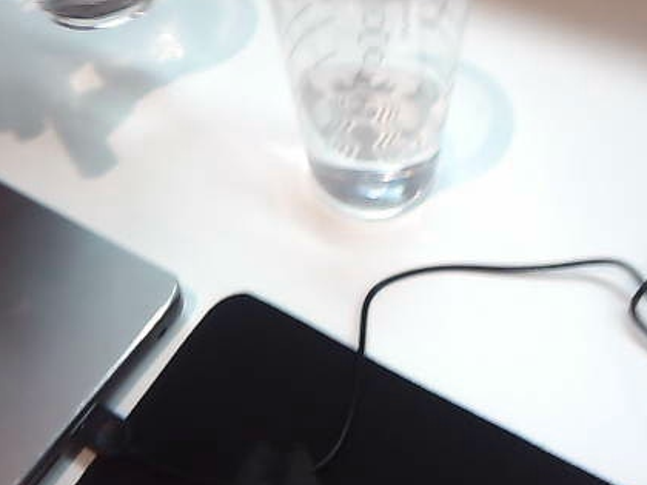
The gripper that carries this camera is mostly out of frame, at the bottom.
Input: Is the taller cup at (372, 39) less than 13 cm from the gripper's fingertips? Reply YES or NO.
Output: NO.
